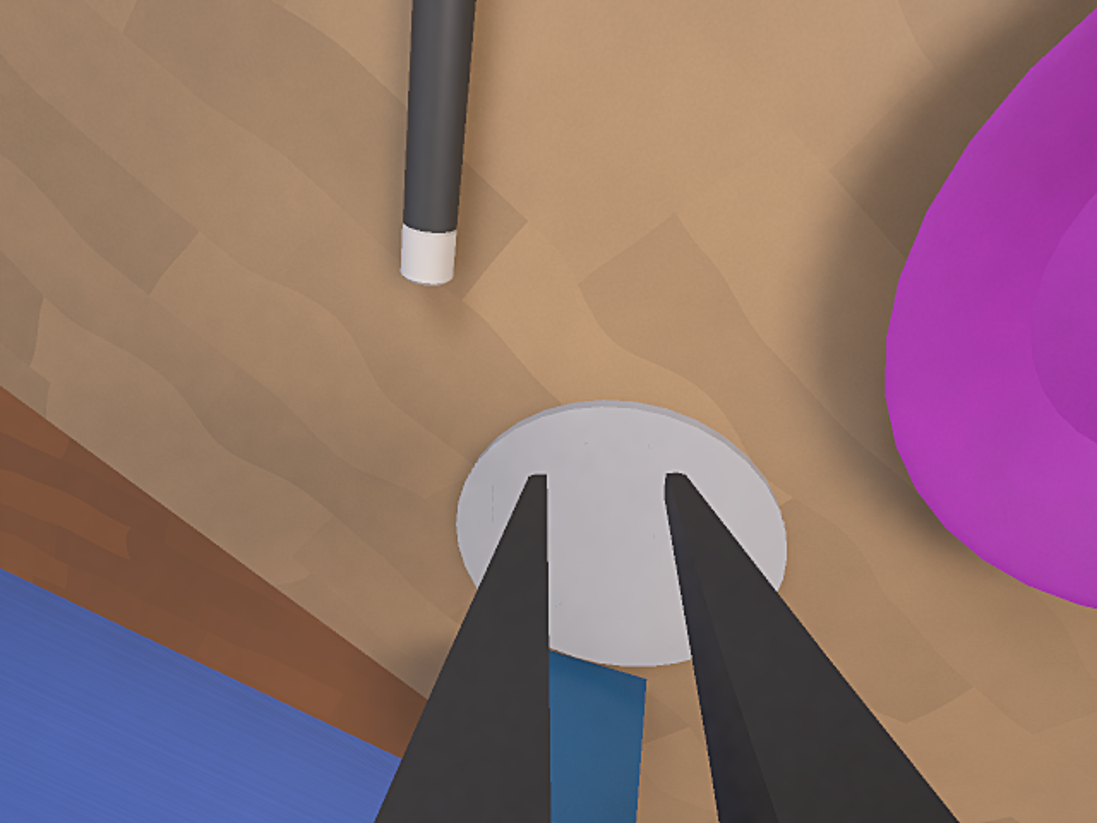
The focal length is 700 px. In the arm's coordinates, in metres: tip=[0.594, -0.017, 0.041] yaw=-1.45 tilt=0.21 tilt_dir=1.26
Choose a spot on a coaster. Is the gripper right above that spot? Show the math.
Coaster: at (616, 520)
Where the gripper would land: (637, 318)
Offset right in the picture ≈ -0.003 m
Offset up in the picture ≈ -0.064 m
Picture right, in the arm's axes = (cos(yaw), sin(yaw)) = (cos(-1.45), sin(-1.45)) = (0.121, -0.993)
Picture up, in the arm's axes = (-sin(yaw), cos(yaw)) = (0.993, 0.121)
Move = offset right × picture right + offset up × picture up = -0.003 × (0.121, -0.993) + (-0.064) × (0.993, 0.121) = (-0.064, -0.005) m
New position = tip + move = (0.594, -0.017) + (-0.064, -0.005) = (0.530, -0.022) m
Length of the move = √((-0.064)² + (-0.005)²) = 0.064 m
Lined up (within 0.02 m)? 0.064 ≥ 0.02, so no
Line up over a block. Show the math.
Block: at (593, 741)
Where the gripper would land: (637, 318)
Offset right in the picture ≈ -0.005 m
Offset up in the picture ≈ -0.132 m
Picture right, in the arm's axes = (cos(yaw), sin(yaw)) = (cos(-1.45), sin(-1.45)) = (0.121, -0.993)
Picture up, in the arm's axes = (-sin(yaw), cos(yaw)) = (0.993, 0.121)
Move = offset right × picture right + offset up × picture up = -0.005 × (0.121, -0.993) + (-0.132) × (0.993, 0.121) = (-0.132, -0.011) m
New position = tip + move = (0.594, -0.017) + (-0.132, -0.011) = (0.462, -0.028) m
Length of the move = √((-0.132)² + (-0.011)²) = 0.132 m
Lined up to begin with (within 0.02 m)? 0.132 ≥ 0.02, so no
